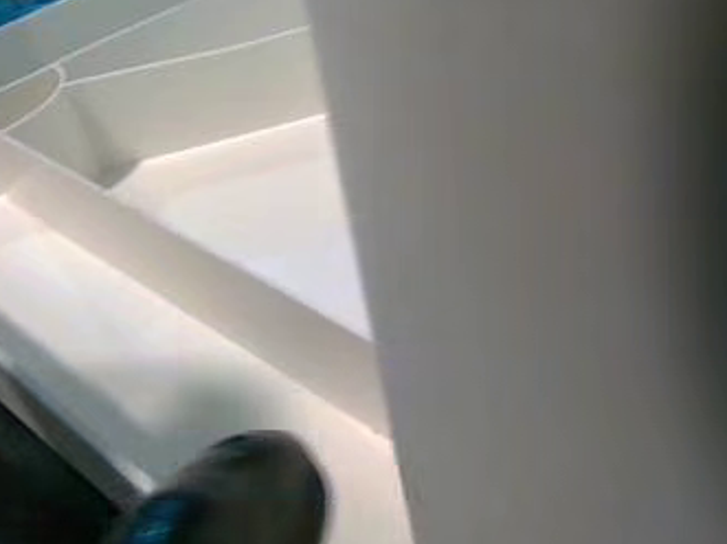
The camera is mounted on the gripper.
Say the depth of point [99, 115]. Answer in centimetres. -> Approximately 29.3 centimetres
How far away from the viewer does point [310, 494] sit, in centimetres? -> Approximately 8.3 centimetres
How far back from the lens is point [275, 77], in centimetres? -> Approximately 31.0 centimetres
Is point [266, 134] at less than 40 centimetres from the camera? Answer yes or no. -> Yes
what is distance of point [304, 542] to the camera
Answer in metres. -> Approximately 0.080 metres
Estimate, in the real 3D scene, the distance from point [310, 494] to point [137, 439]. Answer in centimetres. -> Approximately 13.0 centimetres
